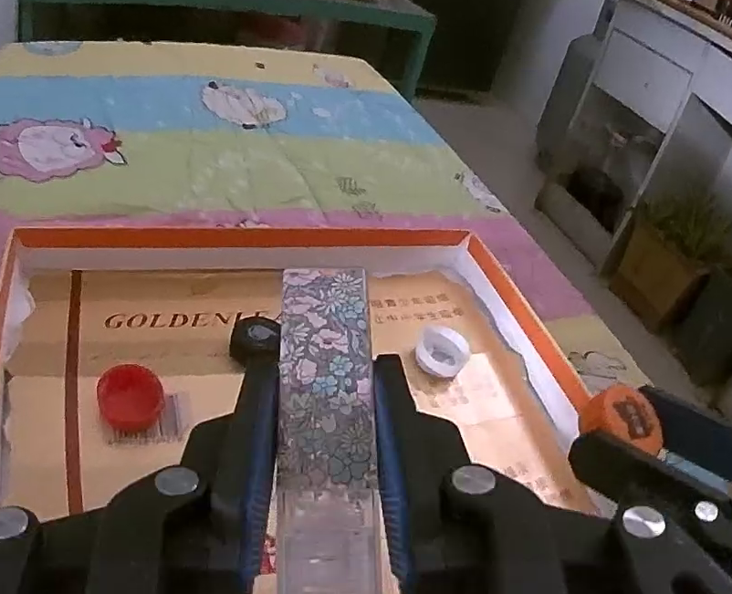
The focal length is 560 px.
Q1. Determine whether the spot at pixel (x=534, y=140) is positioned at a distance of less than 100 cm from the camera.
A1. No.

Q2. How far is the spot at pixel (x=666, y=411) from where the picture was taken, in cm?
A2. The camera is 16.8 cm from the spot at pixel (x=666, y=411).

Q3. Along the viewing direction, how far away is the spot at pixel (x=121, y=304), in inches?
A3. Depth: 11.5 in.

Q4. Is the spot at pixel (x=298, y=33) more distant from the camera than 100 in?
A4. No.

